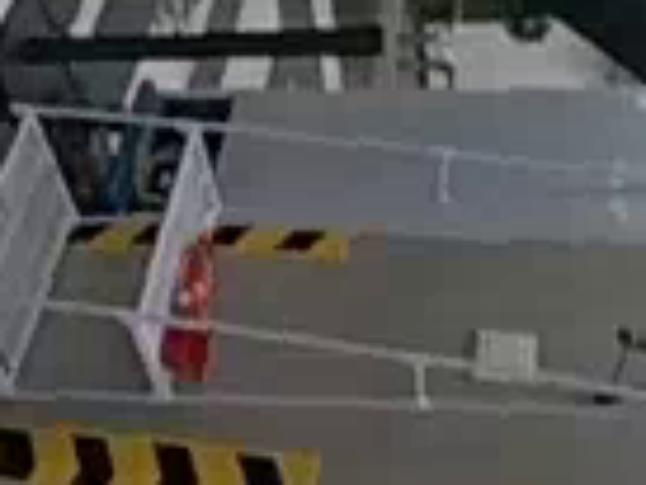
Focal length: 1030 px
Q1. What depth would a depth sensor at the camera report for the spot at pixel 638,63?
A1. 7.3ft.

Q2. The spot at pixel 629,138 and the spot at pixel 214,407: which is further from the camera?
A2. The spot at pixel 629,138.

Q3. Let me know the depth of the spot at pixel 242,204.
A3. 8.6ft.

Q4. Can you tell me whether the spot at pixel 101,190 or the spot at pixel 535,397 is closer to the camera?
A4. The spot at pixel 535,397.

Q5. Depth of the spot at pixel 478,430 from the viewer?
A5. 7.1ft.

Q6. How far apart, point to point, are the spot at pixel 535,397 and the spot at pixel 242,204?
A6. 2.9ft.

